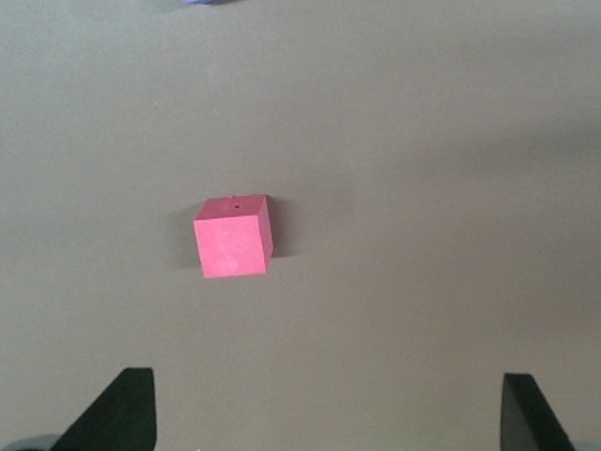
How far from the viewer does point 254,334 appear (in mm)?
659

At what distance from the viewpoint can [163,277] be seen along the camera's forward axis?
2.098 ft

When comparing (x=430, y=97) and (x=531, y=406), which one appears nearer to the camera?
(x=531, y=406)

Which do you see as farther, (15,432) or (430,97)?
(15,432)

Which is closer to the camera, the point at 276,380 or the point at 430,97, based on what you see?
the point at 430,97

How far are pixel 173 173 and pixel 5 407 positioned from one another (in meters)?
0.342

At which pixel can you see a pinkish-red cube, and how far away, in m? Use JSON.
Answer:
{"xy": [235, 237], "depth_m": 0.556}

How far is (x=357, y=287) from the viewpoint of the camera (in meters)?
0.631

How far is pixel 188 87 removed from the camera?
0.567m

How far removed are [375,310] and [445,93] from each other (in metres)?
0.243

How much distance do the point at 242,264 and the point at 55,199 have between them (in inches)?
8.11

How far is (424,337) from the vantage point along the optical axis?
0.649 meters

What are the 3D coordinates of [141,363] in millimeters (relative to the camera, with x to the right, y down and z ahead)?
(-172, 150, 679)

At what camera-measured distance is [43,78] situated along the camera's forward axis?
1.877 ft

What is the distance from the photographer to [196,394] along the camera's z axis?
69.0 centimetres

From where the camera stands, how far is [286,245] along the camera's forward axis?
0.619 m

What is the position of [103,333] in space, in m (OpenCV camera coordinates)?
(-0.209, 0.114, 0.667)

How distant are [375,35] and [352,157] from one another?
12.0 cm
